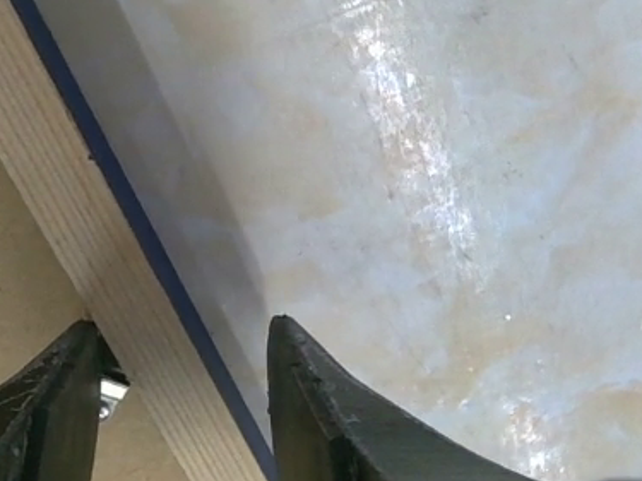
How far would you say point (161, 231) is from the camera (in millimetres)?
149

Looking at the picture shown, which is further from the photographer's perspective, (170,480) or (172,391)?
(170,480)

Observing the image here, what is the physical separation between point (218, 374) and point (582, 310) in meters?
0.082

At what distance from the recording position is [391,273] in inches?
6.38

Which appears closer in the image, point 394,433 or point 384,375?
point 394,433

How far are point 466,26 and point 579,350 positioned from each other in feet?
0.259

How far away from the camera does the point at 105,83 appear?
13.5 cm

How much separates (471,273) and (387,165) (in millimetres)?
32

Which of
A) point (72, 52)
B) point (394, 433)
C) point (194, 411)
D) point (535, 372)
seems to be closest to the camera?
point (394, 433)

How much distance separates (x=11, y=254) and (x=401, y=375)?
0.090m

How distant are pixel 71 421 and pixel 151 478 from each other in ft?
0.245

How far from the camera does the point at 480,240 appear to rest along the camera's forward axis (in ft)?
0.534

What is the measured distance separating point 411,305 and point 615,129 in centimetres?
5.4

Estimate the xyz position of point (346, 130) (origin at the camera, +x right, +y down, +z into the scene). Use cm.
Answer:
(0.4, -2.2, 14.8)

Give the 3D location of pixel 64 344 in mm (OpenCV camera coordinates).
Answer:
(-43, 17, 118)

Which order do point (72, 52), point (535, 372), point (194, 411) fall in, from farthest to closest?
point (535, 372) → point (194, 411) → point (72, 52)

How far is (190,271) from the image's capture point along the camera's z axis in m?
0.154

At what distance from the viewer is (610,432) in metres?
0.188

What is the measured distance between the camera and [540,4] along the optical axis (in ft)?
0.478

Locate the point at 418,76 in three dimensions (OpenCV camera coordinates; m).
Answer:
(0.018, -0.032, 0.147)

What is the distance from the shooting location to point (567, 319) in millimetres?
174

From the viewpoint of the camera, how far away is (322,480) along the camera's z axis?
0.086m

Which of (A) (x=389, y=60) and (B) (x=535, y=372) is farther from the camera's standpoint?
(B) (x=535, y=372)
